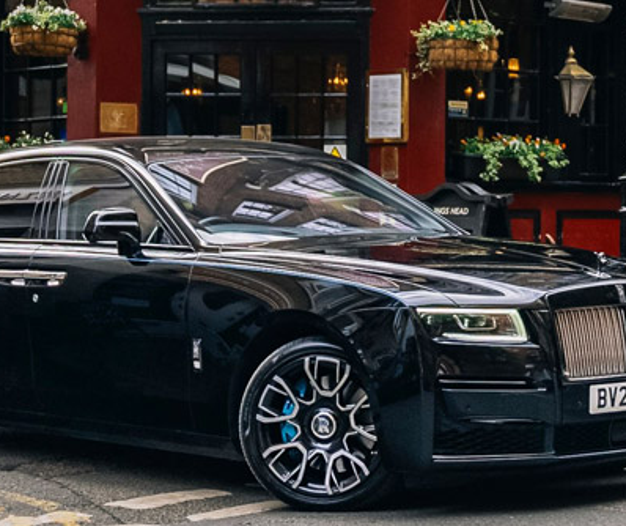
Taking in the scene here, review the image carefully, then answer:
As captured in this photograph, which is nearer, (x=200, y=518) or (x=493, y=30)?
(x=200, y=518)

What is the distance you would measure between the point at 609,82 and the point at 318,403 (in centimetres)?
1181

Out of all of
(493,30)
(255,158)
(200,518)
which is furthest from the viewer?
(493,30)

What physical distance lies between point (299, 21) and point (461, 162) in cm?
201

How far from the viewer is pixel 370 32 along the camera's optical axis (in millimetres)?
16201

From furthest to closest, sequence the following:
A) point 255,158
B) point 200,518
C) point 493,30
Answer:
point 493,30 > point 255,158 > point 200,518

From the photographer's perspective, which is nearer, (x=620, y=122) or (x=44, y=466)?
(x=44, y=466)

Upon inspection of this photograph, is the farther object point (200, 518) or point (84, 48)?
point (84, 48)

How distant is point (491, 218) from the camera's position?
1412cm

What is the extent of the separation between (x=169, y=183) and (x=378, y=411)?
174 cm

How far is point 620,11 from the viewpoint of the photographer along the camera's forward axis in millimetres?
18152

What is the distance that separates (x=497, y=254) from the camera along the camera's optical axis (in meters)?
7.46

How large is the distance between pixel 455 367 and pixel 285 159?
2.00 m

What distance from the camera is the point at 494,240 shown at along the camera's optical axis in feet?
26.7

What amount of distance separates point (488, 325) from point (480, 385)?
23 cm

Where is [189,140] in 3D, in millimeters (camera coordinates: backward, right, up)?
(-8534, -596, 589)

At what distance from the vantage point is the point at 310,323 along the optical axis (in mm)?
7043

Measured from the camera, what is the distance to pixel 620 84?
1814 cm

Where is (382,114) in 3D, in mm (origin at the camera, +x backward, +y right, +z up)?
(-16165, 638, 1356)

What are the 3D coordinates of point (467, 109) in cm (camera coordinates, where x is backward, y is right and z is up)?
(-1684, 147, 146)

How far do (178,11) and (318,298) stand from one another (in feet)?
32.3

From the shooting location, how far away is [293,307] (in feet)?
23.1

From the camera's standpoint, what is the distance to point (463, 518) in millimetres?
6812
